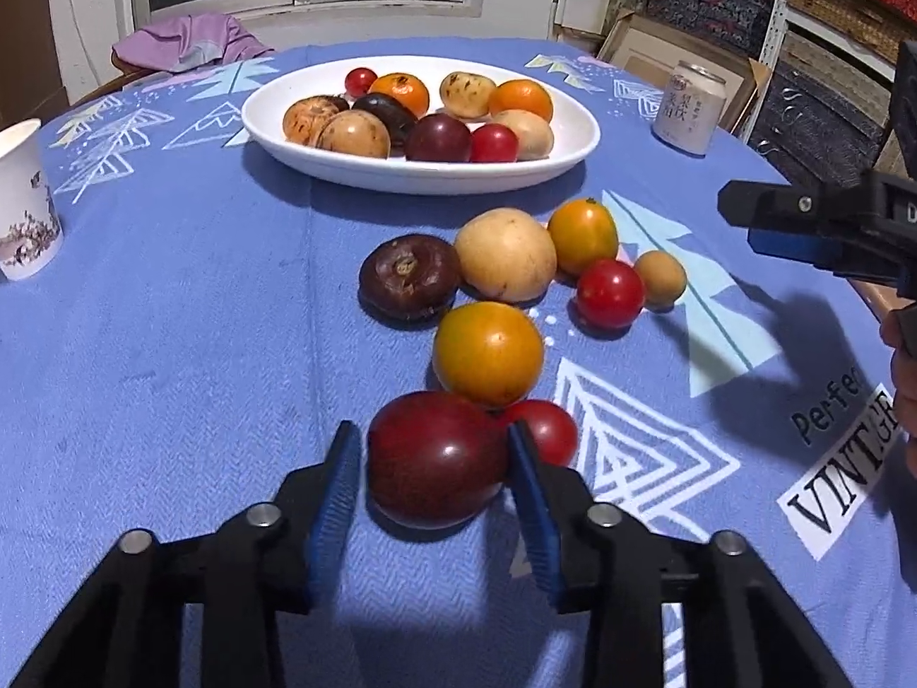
Suppose one were moved onto the camera's line of sight to the other, both keeping their distances. Which of the pale round fruit located at (504, 252) or the dark plum would do the blocking?
The dark plum.

If fog creeps into the image from the top edge, which of the dark brown fruit located at (407, 276) or the dark plum is swallowed first?
The dark brown fruit.

Rejecting the object shown lower in the frame, which of the pale round fruit located at (504, 252) or the dark plum would be chosen?
The pale round fruit.

